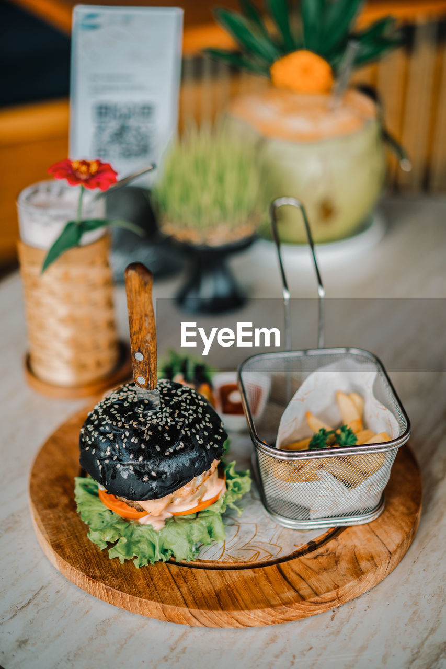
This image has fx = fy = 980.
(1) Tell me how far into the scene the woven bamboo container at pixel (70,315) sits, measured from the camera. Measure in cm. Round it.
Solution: Roughly 82 centimeters from the viewpoint.
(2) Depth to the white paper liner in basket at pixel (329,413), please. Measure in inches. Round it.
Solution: Its depth is about 29 inches.
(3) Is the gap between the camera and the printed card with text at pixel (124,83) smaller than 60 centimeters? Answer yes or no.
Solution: No
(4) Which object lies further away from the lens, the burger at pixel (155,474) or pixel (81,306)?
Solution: Probably pixel (81,306).
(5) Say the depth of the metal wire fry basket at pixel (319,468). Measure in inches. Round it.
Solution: Looks like 26 inches.
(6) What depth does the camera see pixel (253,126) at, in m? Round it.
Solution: Maybe 1.04 meters.
